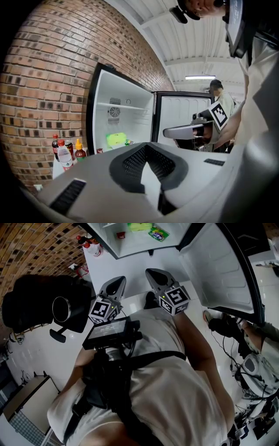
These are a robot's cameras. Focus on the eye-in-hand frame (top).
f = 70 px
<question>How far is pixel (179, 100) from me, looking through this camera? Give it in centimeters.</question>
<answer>40.1 cm</answer>
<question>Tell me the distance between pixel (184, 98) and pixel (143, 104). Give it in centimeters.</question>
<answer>30.7 cm</answer>
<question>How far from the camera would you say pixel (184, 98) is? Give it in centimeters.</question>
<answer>38.7 cm</answer>
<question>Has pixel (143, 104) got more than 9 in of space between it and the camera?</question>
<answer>Yes</answer>
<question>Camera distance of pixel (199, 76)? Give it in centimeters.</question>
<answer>180.0 cm</answer>
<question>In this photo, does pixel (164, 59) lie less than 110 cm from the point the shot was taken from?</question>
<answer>No</answer>
